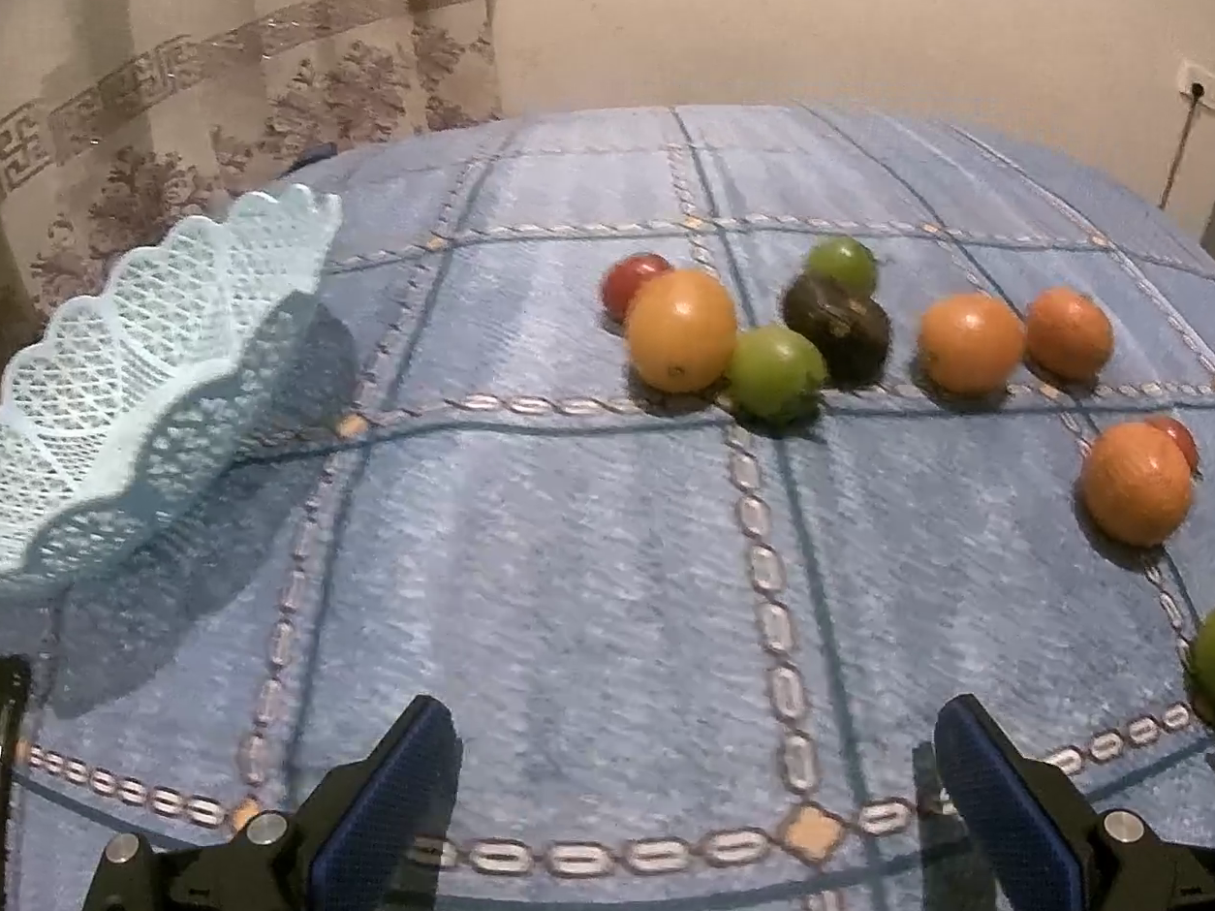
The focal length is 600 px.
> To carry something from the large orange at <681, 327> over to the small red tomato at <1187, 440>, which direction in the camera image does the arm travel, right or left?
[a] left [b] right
[b] right
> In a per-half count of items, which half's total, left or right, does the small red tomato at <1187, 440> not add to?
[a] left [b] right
[a] left
